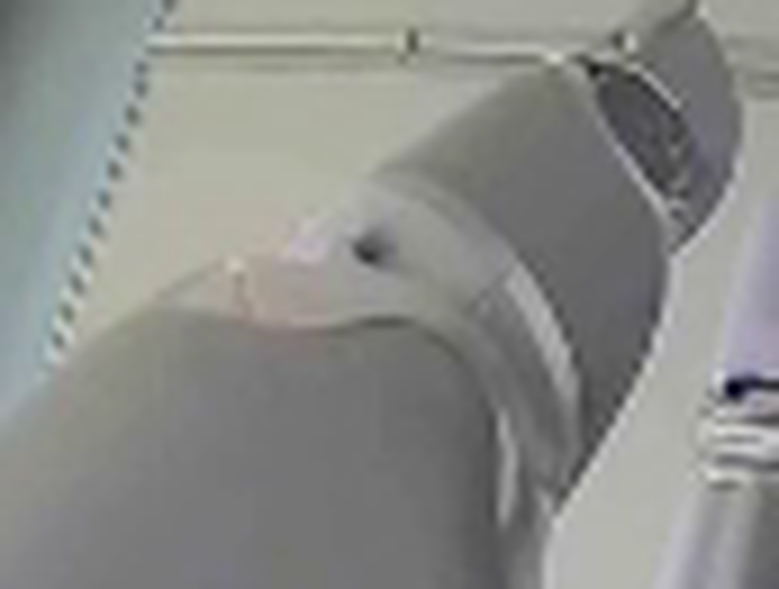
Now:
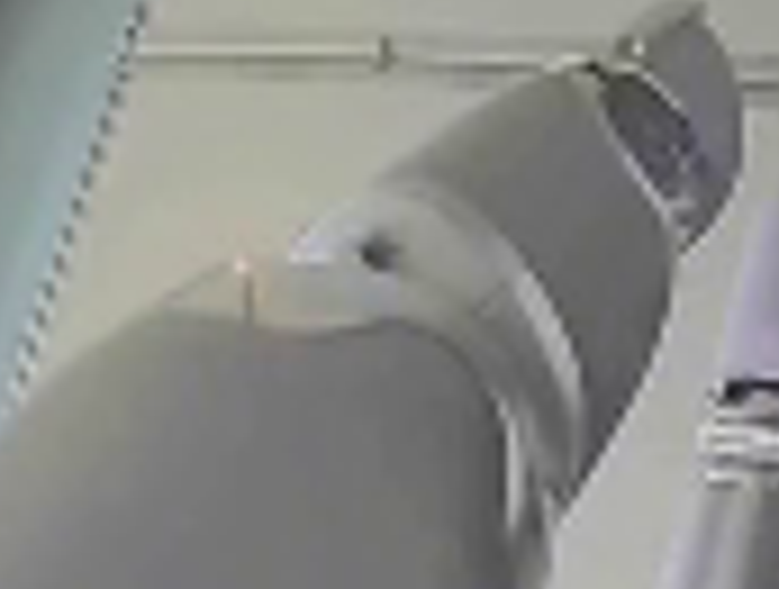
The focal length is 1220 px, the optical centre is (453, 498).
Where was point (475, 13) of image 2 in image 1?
[502, 4]
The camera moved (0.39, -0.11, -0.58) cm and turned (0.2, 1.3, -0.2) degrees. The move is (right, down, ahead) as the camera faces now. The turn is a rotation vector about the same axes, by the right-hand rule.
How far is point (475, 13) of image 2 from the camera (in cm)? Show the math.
Same point in image 1: (502, 4)
Lens distortion: too large to triangulate
Depth by eye ≈ 118.1 cm
